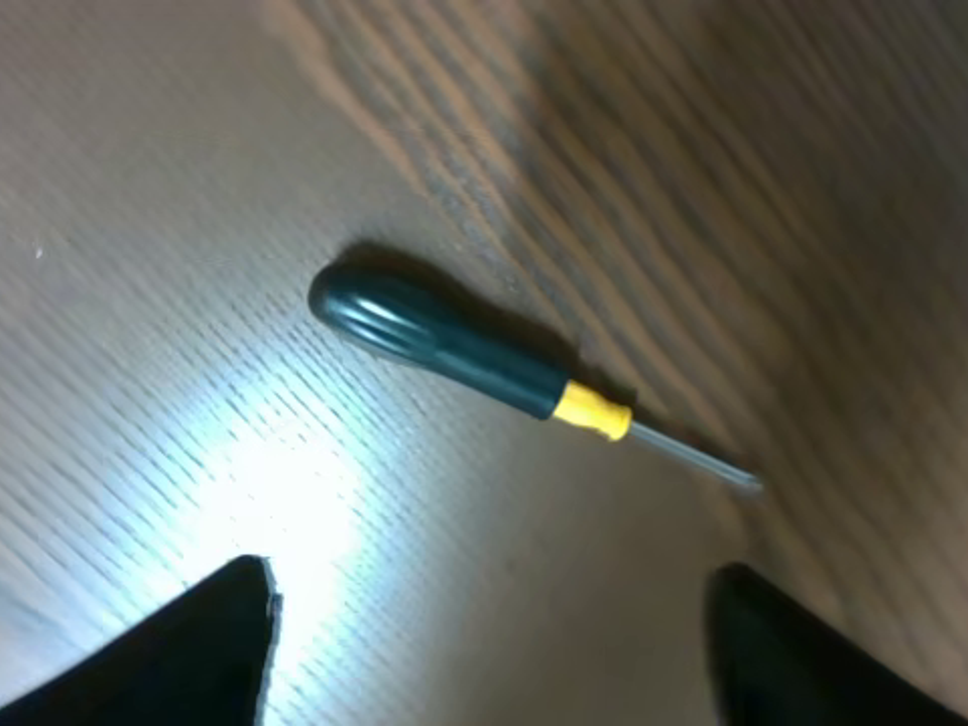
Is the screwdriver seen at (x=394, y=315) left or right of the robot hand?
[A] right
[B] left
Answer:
[B] left
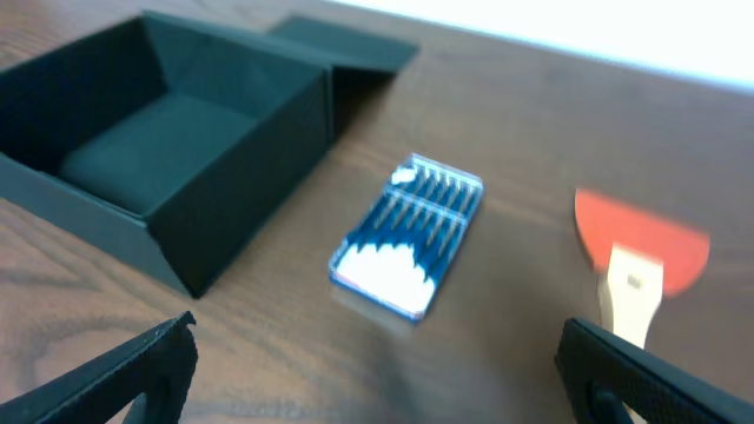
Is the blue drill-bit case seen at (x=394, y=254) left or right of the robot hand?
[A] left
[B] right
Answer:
[B] right
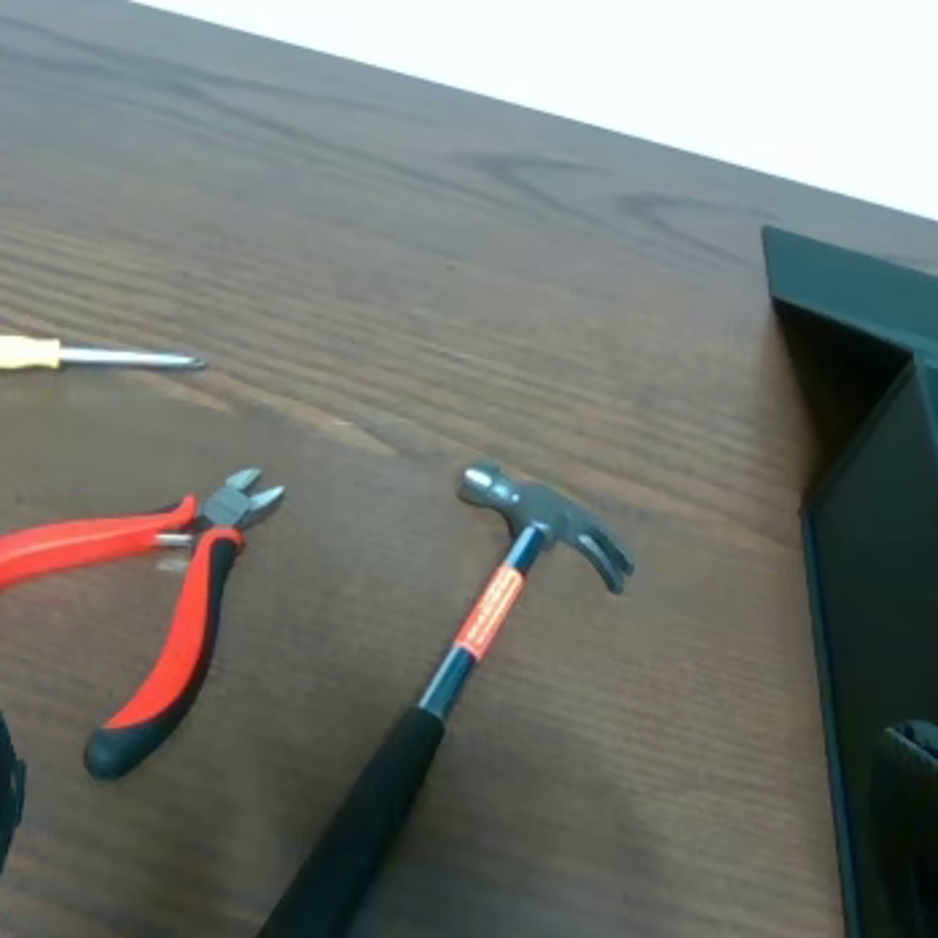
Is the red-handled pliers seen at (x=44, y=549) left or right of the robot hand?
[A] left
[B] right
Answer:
[A] left
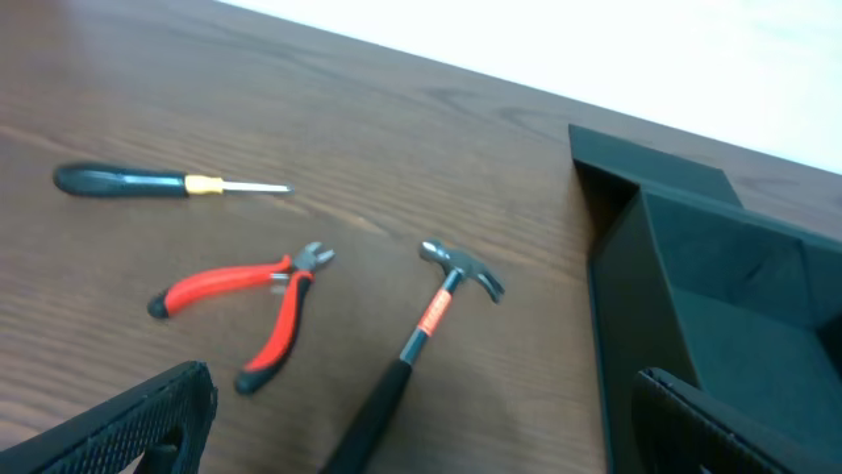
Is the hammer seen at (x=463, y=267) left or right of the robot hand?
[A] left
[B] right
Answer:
[B] right
